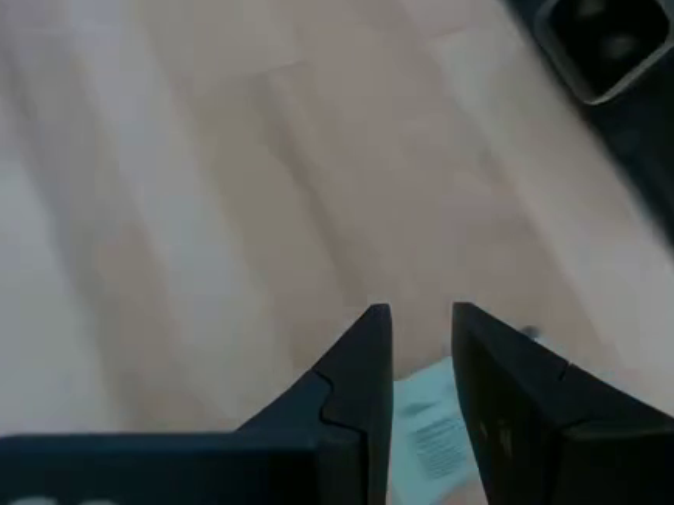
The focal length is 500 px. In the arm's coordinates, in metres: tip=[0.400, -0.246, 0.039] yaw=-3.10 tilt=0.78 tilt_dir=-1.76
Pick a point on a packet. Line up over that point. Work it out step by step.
Packet: at (423, 431)
Where the gripper would land: (377, 349)
Gap right in the picture ~ 0.012 m
Gap up in the picture ~ -0.023 m
Picture right, in the arm's axes = (cos(yaw), sin(yaw)) = (cos(-3.10), sin(-3.10)) = (-0.999, -0.042)
Picture up, in the arm's axes = (-sin(yaw), cos(yaw)) = (0.042, -0.999)
Move = gap right * picture right + gap up * picture up = 0.012 * (-0.999, -0.042) + (-0.023) * (0.042, -0.999) = (-0.013, 0.022) m
New position = tip + move = (0.400, -0.246) + (-0.013, 0.022) = (0.387, -0.224) m
Distance to move = sqrt((-0.013)**2 + 0.022**2) = 0.026 m
Lined up before the move (within 0.02 m)? 0.026 >= 0.02, so no
